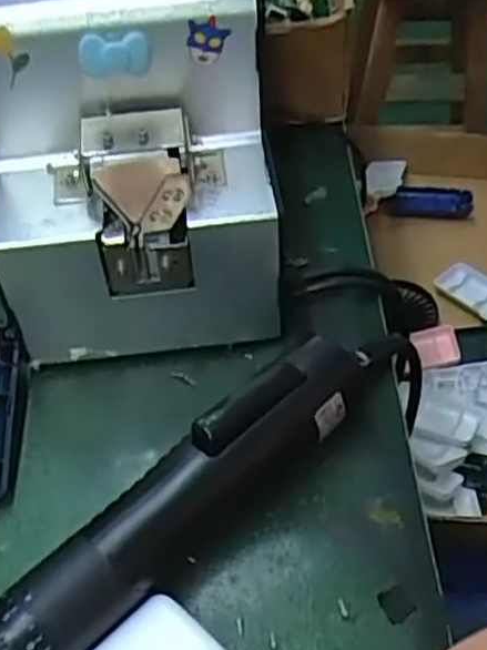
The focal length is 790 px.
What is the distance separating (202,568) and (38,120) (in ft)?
0.659

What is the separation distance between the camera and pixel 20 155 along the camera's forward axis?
1.154ft

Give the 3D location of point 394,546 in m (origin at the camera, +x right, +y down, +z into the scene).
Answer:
(0.060, 0.088, 0.308)

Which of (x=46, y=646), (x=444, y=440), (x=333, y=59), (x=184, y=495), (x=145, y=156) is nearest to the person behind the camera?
(x=46, y=646)

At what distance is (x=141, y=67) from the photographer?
0.329m

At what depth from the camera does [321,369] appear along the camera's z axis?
0.326m

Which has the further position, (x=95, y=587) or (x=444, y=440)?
(x=444, y=440)

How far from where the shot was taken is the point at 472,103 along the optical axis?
1291mm

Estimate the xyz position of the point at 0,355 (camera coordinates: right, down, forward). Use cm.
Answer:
(-11.5, 1.5, 36.7)

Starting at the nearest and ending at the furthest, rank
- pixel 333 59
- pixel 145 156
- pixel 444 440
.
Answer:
1. pixel 145 156
2. pixel 333 59
3. pixel 444 440

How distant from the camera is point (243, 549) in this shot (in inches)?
12.17

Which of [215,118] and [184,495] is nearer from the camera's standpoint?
[184,495]

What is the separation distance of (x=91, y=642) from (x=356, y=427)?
0.468ft

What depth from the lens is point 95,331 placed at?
1.193 feet

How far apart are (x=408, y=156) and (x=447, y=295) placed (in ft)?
0.735

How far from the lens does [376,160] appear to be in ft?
3.227

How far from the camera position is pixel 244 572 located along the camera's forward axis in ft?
0.989

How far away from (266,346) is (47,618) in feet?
0.550

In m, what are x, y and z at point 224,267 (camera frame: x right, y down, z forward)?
(-0.008, -0.025, 0.346)

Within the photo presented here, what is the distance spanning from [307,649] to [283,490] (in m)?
0.066

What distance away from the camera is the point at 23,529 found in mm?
320

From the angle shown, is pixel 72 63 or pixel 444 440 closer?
pixel 72 63

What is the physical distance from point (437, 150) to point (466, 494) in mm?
469
